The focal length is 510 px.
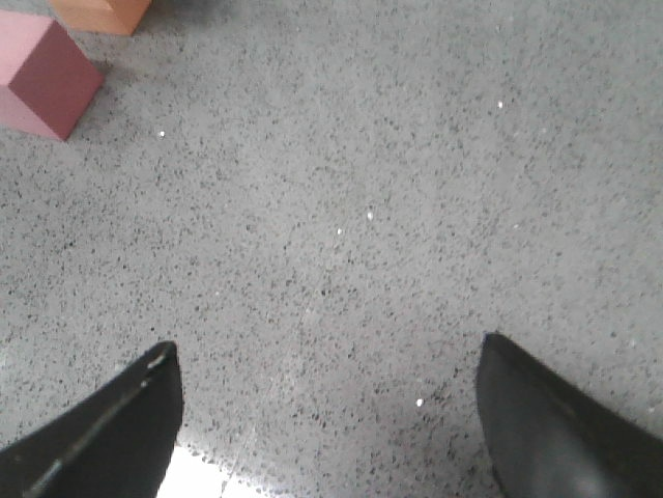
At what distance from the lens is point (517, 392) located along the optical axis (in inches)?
3.75

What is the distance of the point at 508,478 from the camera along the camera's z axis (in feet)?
0.333

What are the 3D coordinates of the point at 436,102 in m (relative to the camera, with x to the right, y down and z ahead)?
(0.072, -0.089, 0.338)

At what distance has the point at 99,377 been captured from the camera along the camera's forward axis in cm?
29.5

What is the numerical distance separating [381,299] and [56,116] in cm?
26.4

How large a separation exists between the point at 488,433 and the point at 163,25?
405 millimetres

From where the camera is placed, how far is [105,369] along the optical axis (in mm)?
296

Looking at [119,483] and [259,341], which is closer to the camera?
[119,483]

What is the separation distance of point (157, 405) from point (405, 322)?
0.195m

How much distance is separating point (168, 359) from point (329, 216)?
21.6 centimetres

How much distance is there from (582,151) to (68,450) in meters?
0.310

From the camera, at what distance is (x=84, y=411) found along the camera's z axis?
84 millimetres

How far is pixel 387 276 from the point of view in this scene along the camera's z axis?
292 millimetres

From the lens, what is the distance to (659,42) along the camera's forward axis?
12.98 inches

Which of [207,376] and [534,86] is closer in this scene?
[207,376]

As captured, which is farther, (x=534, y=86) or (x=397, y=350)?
(x=534, y=86)

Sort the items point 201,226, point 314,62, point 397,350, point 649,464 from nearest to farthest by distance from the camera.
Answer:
1. point 649,464
2. point 397,350
3. point 201,226
4. point 314,62

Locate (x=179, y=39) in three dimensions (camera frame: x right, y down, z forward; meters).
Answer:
(-0.116, -0.154, 0.402)

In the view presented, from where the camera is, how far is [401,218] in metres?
0.306

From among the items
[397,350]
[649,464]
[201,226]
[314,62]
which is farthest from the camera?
[314,62]

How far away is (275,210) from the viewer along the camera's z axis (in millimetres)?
323

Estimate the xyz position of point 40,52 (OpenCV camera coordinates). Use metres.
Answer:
(-0.189, -0.122, 0.339)

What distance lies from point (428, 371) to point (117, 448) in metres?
0.205
